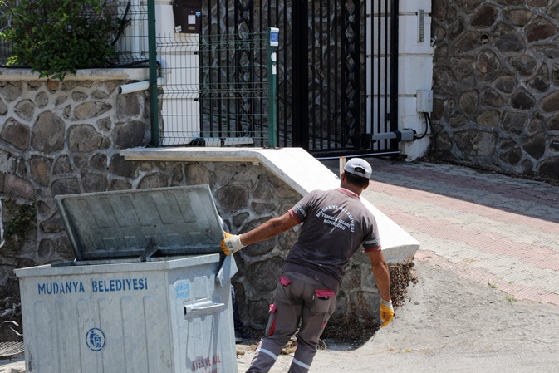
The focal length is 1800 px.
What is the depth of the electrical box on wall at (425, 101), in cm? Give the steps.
Edge pixels: (424, 89), (424, 113)
Real size ≈ 31.9 cm
Size in the image = 113 - 89 = 24 px
Depth = focal length · real size / size in the image = 1800 · 31.9 / 24 = 2392.5 cm
